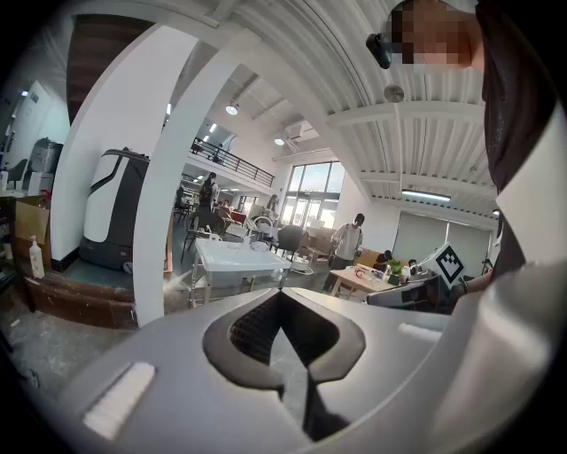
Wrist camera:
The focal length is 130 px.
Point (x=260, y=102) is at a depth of 4.72 meters.
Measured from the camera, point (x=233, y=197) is 7.06 meters away.
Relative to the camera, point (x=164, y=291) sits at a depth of 0.87 meters.
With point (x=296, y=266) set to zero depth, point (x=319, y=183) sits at 3.76 meters.
